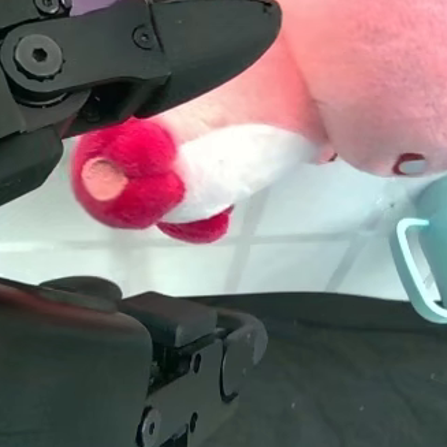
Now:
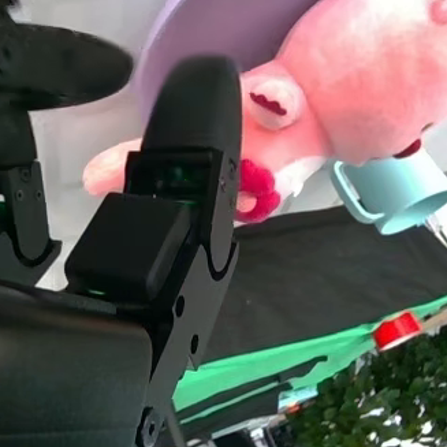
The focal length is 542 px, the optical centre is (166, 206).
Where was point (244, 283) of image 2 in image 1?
[293, 380]
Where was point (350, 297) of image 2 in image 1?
[435, 437]
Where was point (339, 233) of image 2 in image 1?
[437, 348]
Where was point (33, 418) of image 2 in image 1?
on the gripper
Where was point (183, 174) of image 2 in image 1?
moved
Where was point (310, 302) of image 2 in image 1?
[377, 429]
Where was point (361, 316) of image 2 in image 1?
out of view
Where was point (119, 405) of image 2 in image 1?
on the gripper
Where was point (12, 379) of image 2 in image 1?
on the gripper
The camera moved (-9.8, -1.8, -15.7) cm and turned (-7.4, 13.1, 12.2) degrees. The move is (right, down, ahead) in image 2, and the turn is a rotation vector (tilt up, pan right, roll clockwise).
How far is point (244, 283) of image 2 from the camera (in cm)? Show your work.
Match in image 1: (293, 380)
Lens distortion: small
Corrected for the turn = (293, 380) rotated by (7.4, -13.1, -12.2) degrees = (190, 286)
Parallax in x = 190 - 244 = -54 px
Pixels from centre = 190 - 166 = 24 px
Depth = (focal length * move right - pixels from centre * move ahead) / parallax = (542 * (-9.8) - 24 * (-15.7)) / (-54) = (-5311.6 - (-376.8)) / (-54) = -4934.8 / (-54) = 91.4 cm
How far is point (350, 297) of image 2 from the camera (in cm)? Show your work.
Match in image 1: (435, 437)
Lens distortion: too large to triangulate
Depth by eye ~ 96.8 cm
